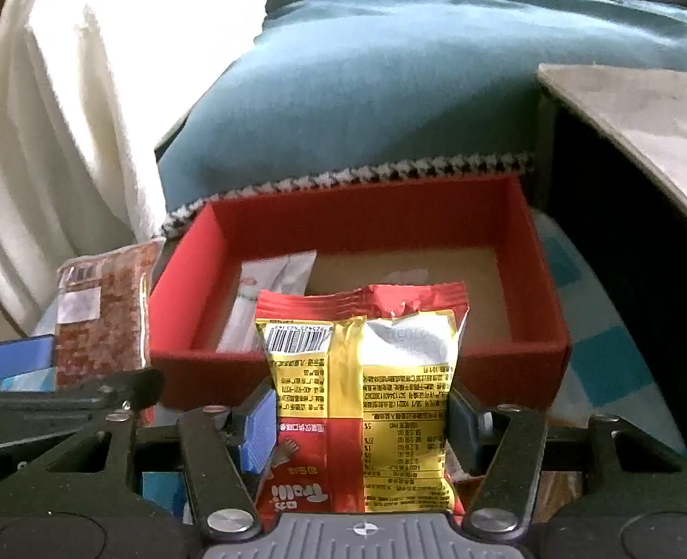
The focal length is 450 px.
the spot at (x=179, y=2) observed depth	39.3cm
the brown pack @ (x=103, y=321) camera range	20.7cm
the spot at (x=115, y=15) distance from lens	29.9cm
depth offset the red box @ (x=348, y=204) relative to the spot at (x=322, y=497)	25.7cm
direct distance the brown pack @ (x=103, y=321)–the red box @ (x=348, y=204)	23.4cm
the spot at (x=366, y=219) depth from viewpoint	38.9cm
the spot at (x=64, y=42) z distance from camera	28.8cm
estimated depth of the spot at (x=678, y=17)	40.6cm
